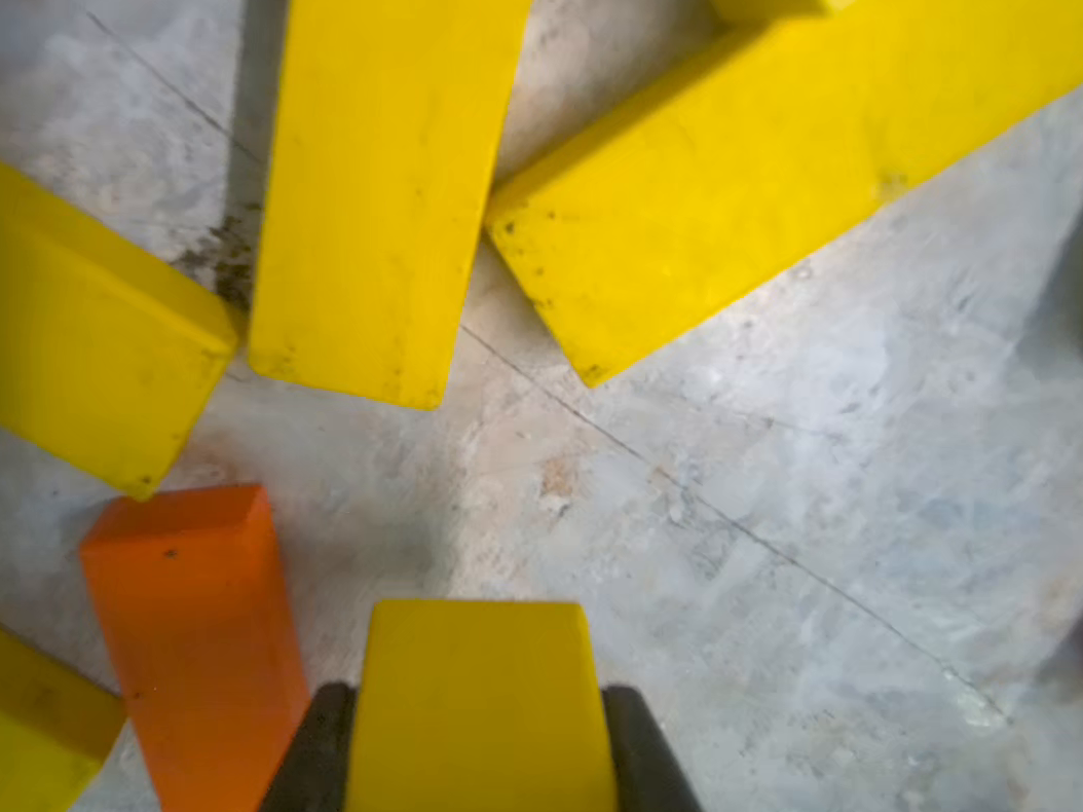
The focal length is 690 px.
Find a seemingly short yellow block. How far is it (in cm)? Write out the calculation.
Pixel: (478, 755)
Opposite edges: (347, 761), (612, 761)
Size in pixels = 612 - 347 = 265 px
Actual size ≈ 2.6 cm
Depth = focal length * actual size / size in pixels = 690 * 2.6 / 265 = 6.8 cm
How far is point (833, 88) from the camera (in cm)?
9.0
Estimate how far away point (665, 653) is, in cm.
13.9
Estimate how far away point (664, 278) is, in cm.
9.8
